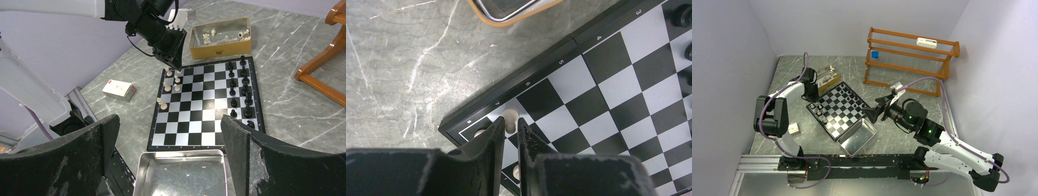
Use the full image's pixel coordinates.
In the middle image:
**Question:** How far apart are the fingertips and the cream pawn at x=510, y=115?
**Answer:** 0.5cm

